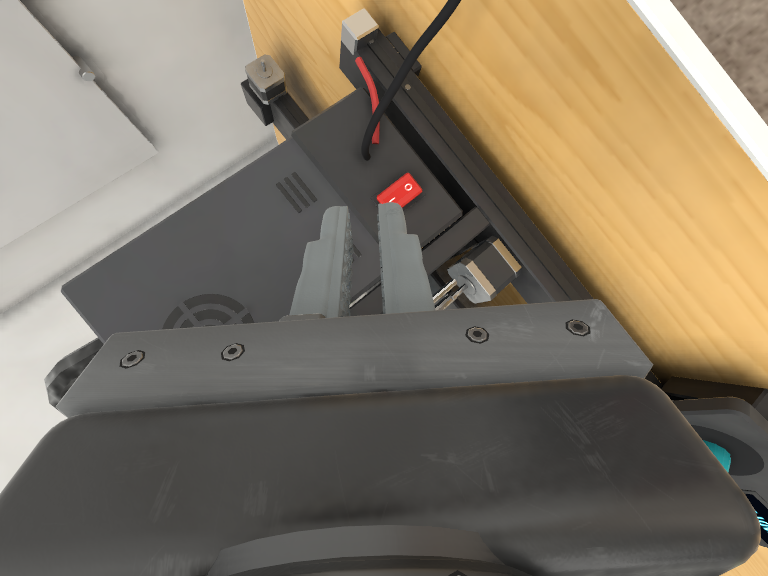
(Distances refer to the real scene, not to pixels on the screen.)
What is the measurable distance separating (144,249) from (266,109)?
1.268 feet

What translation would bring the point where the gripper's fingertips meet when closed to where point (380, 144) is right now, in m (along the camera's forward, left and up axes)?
(0.125, -0.006, 0.087)

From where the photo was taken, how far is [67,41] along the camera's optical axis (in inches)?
18.23

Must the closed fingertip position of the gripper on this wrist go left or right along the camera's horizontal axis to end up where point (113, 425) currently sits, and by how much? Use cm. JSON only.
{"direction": "left", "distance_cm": 3.7}

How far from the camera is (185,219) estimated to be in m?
0.26

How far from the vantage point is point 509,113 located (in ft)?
0.88

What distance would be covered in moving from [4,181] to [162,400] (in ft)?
2.44

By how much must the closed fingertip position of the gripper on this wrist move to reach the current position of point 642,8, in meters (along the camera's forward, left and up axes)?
(0.007, -0.132, 0.104)

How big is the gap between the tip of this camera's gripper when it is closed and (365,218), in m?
0.12

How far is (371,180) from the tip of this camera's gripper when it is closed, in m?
0.13

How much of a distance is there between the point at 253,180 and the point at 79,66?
43.4 cm

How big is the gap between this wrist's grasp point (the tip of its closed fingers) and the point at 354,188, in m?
0.13

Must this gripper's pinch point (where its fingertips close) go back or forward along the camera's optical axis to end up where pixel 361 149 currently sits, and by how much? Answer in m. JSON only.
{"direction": "forward", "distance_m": 0.105}

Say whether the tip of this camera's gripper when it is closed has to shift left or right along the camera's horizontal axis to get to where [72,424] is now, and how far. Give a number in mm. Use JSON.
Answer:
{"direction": "left", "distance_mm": 45}

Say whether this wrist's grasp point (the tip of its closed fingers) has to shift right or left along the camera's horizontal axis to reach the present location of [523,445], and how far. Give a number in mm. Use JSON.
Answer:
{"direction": "right", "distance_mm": 30}

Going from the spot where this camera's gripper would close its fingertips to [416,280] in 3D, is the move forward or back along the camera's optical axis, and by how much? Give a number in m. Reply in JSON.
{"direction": "back", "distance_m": 0.053}

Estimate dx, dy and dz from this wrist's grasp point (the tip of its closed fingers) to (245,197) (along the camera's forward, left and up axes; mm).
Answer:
(105, 96, 39)

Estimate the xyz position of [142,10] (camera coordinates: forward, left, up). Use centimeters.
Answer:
(49.2, 33.7, 38.7)

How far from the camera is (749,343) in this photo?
234mm

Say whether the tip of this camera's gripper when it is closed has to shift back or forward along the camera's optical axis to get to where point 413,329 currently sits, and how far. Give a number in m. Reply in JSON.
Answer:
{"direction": "back", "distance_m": 0.086}
